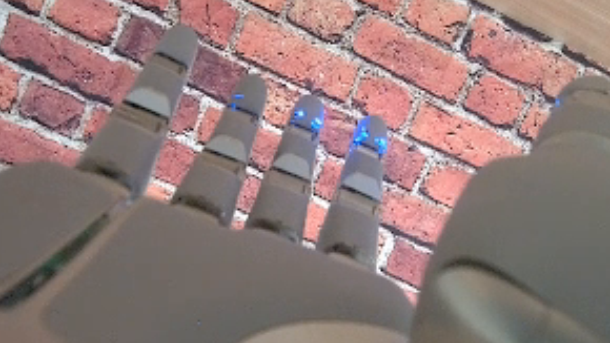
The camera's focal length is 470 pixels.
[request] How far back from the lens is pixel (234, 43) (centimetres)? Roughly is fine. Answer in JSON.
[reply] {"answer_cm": 65}
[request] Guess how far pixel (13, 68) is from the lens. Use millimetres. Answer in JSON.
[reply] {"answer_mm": 647}
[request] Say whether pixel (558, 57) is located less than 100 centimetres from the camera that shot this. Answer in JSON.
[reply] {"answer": true}
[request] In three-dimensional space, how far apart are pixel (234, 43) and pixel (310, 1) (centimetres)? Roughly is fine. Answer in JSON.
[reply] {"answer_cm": 12}
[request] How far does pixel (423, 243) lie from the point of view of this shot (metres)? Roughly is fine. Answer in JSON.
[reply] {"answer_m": 0.74}
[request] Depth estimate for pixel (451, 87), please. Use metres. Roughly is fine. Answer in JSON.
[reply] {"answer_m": 0.68}
